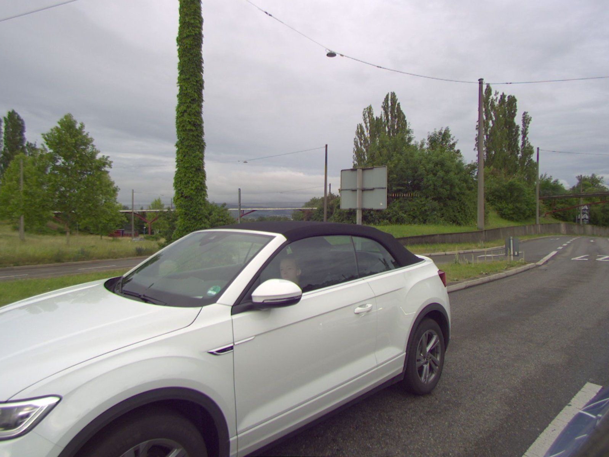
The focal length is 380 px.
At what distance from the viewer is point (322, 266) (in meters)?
4.11

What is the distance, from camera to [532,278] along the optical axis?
37.4ft

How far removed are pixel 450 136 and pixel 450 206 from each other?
29.4 ft

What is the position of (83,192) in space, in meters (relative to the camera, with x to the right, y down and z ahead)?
(-18.69, -2.96, 31.13)

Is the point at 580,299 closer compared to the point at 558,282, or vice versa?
the point at 580,299

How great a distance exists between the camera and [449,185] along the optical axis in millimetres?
32748

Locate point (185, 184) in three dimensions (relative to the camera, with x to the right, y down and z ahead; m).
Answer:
(-4.50, -1.60, 14.04)

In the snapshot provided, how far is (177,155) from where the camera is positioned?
14.0 metres

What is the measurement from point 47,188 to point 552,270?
3129cm

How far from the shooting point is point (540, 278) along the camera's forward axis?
1151 centimetres

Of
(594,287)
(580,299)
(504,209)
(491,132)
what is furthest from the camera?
(491,132)

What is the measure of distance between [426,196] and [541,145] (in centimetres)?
3085

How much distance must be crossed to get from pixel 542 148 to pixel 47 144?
58434 mm

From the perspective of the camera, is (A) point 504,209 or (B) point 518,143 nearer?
(A) point 504,209

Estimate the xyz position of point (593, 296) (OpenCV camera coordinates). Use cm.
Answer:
(626, 142, 851)

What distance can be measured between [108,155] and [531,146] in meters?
66.2

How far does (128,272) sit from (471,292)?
7.70 metres

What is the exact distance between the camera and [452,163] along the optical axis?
3317cm

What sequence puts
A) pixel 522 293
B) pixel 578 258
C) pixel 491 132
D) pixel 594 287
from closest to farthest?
pixel 522 293, pixel 594 287, pixel 578 258, pixel 491 132

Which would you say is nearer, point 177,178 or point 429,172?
point 177,178

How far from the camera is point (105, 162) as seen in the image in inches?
1138

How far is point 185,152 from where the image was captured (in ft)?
45.9

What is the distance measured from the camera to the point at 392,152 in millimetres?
38246
